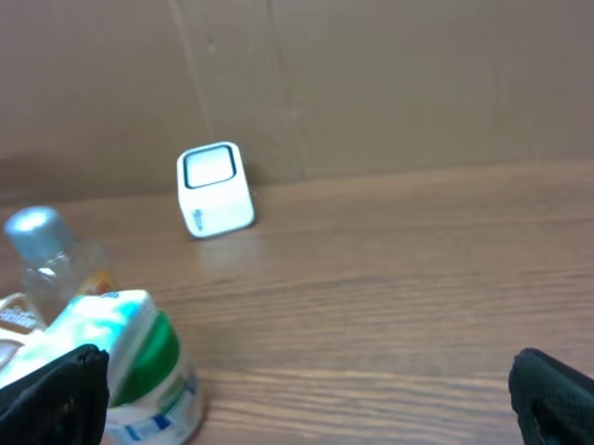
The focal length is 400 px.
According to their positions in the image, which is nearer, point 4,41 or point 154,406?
point 154,406

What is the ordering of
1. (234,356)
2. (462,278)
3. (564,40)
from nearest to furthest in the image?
(234,356)
(462,278)
(564,40)

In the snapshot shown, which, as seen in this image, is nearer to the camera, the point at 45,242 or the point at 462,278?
the point at 45,242

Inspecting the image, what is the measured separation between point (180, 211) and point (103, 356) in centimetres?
56.7

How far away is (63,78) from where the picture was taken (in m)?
0.671

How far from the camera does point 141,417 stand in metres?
0.255

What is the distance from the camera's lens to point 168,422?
0.877ft

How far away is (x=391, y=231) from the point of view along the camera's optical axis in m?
0.468

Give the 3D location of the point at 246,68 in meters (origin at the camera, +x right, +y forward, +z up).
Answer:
(-0.072, 0.585, 0.224)

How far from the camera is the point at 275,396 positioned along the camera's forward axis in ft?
0.998

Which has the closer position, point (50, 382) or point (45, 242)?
point (50, 382)

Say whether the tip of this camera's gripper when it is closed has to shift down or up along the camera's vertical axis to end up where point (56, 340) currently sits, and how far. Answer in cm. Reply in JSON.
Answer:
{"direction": "down", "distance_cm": 3.4}

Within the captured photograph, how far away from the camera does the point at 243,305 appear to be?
0.405m

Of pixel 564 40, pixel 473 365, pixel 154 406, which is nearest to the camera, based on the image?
pixel 154 406

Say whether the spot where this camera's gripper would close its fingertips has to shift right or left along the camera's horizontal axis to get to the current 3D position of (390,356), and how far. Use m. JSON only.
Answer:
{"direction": "right", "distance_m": 0.069}

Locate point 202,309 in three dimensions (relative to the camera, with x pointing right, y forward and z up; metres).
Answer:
(-0.096, 0.415, -0.089)

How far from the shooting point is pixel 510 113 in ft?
1.725

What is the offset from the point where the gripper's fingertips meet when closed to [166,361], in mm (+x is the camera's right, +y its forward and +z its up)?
(-88, 167, -55)

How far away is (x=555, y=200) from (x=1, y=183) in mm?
970

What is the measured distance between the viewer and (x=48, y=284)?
0.280 m

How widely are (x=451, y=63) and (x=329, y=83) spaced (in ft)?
0.541

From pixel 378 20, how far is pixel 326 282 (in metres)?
0.346

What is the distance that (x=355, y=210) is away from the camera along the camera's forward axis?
531 millimetres

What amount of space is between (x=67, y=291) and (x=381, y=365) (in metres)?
0.232

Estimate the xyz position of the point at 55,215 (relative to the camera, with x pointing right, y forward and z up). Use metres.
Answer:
(-0.161, 0.276, 0.005)

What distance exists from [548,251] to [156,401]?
0.366m

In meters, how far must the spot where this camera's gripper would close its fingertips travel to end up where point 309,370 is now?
0.238
